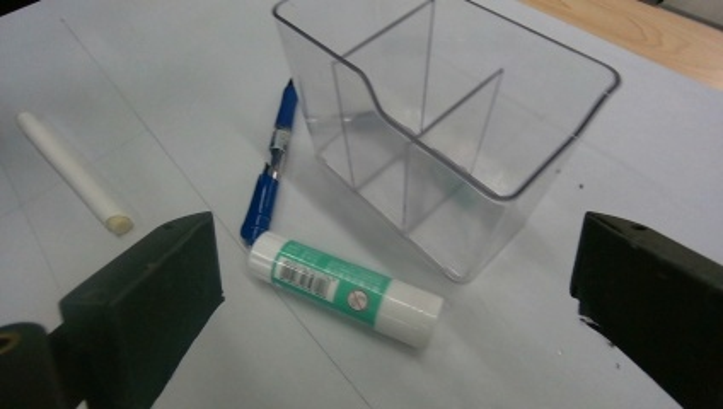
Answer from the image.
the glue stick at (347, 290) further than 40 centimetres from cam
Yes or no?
no

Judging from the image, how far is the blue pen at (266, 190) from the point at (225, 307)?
Roughly 7.0 centimetres in a straight line.

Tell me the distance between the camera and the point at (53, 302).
20.5 centimetres or so.

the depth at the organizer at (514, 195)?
It's about 12.2 centimetres away.

